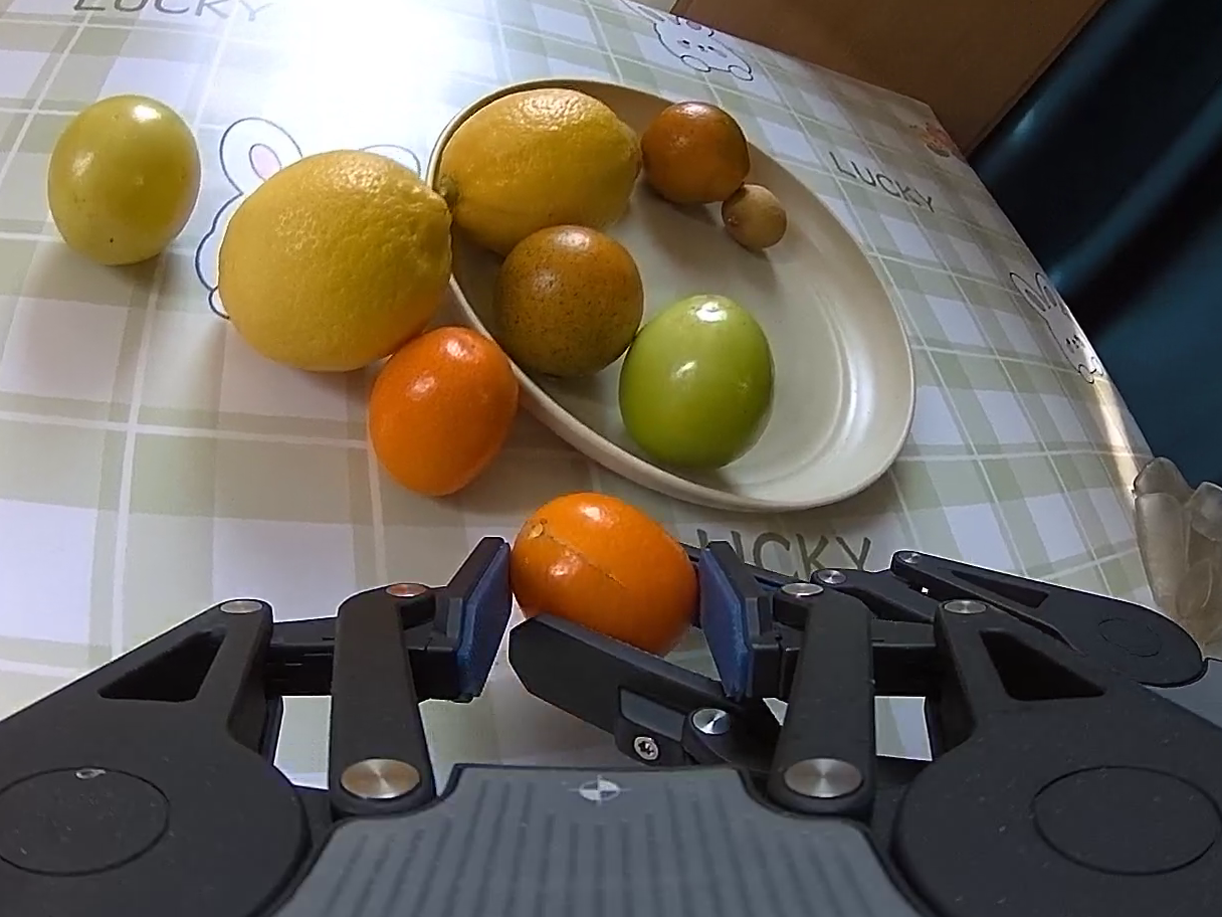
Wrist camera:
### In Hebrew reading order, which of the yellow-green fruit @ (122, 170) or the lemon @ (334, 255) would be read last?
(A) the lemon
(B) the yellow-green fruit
B

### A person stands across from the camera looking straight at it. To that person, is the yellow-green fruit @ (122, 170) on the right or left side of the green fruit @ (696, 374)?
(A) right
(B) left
A

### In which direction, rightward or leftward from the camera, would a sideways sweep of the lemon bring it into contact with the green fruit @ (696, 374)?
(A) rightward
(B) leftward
A

